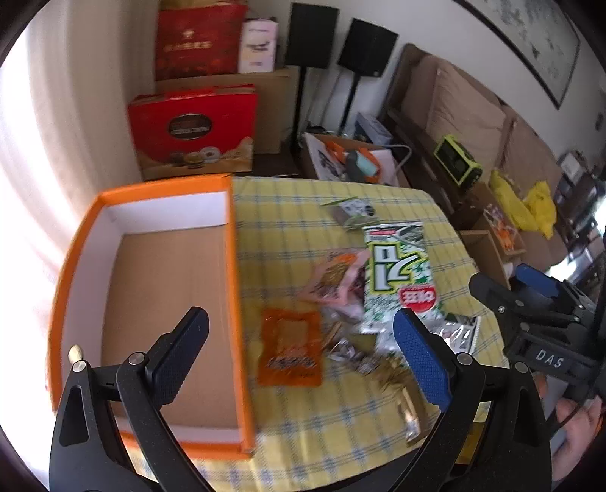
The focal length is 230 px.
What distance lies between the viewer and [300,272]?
0.265 metres

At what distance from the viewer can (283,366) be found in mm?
191

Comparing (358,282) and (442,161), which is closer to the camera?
(358,282)

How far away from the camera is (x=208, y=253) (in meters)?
0.253

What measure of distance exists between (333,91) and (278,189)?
793mm

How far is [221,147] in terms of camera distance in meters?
0.540

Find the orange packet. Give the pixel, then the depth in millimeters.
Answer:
(290, 352), 197 millimeters

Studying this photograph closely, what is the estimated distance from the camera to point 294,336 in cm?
20.9

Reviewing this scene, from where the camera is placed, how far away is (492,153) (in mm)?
777

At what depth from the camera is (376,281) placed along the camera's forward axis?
0.224 metres

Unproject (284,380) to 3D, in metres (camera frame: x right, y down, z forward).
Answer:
(-0.015, 0.123, 0.186)

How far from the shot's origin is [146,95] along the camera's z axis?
0.398 metres

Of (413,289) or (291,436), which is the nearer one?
(291,436)

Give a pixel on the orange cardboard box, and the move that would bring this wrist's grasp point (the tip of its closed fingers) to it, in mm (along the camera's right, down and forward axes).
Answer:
[238, 340], offset (-40, 27, 6)

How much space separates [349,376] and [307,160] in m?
0.590

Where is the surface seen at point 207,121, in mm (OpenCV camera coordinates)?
(-220, -289, 465)

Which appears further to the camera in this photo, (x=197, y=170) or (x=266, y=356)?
(x=197, y=170)

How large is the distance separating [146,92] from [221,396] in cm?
65.9

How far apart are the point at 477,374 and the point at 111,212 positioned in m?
0.345
